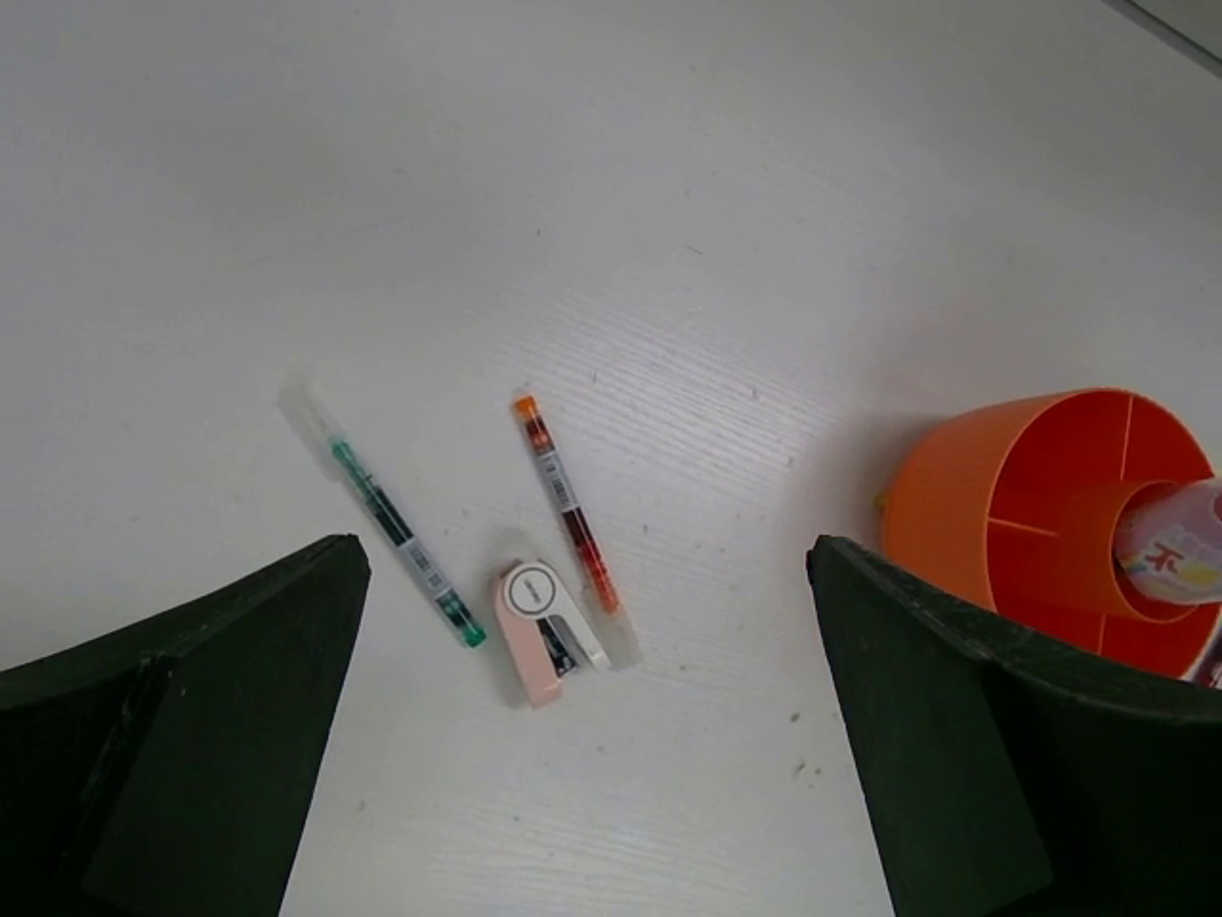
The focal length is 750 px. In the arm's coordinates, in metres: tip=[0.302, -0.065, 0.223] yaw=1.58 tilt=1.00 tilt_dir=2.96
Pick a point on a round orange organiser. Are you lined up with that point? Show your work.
Round orange organiser: pixel (1020, 491)
Spot straight below the gripper: (478, 540)
Offset right in the image ≈ 0.259 m
Offset up in the image ≈ 0.023 m
Image right, in the arm's axes = (cos(yaw), sin(yaw)) = (cos(1.58), sin(1.58)) = (-0.009, 1.000)
Image up, in the arm's axes = (-sin(yaw), cos(yaw)) = (-1.000, -0.009)
Move = offset right * image right + offset up * image up = 0.259 * (-0.009, 1.000) + 0.023 * (-1.000, -0.009) = (-0.025, 0.259) m
Goal = tip + move = (0.302, -0.065) + (-0.025, 0.259) = (0.277, 0.194) m
Length of the move = sqrt((-0.025)^2 + 0.259^2) = 0.260 m
Lined up (within 0.02 m)? 0.260 >= 0.02, so no
